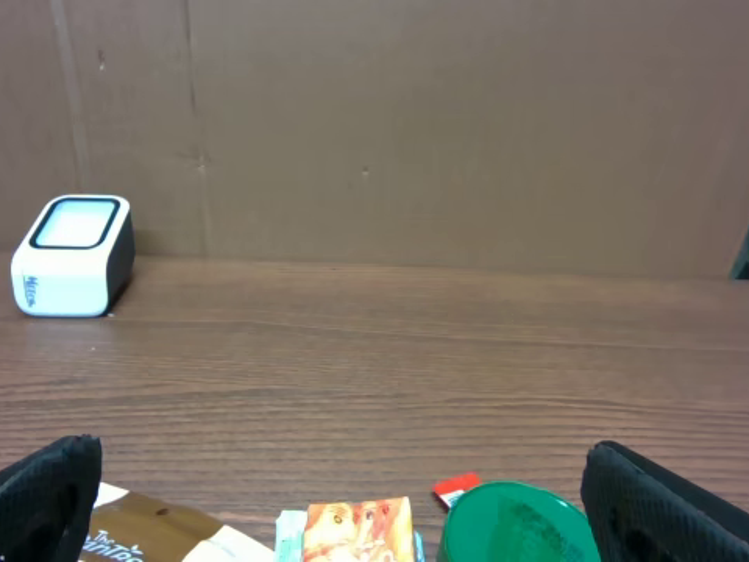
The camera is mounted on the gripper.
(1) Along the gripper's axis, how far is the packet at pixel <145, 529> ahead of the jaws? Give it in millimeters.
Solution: 115 mm
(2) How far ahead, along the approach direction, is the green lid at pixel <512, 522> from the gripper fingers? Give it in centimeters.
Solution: 7.2 cm
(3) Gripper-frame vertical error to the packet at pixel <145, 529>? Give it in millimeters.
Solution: 161 mm down
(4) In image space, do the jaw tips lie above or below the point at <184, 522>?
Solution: Above
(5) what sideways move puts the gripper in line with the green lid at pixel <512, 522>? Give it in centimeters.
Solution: 6.7 cm to the right
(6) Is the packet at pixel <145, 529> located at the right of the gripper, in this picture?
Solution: No
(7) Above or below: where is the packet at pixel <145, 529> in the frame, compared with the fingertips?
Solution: Below
